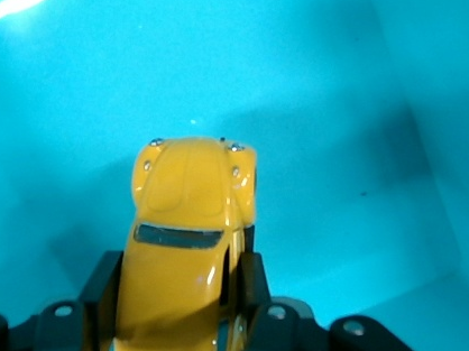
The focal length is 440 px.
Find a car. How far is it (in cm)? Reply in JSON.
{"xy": [181, 328], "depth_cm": 13.3}
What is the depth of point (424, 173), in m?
0.248
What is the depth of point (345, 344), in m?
0.102
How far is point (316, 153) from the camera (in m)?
0.245
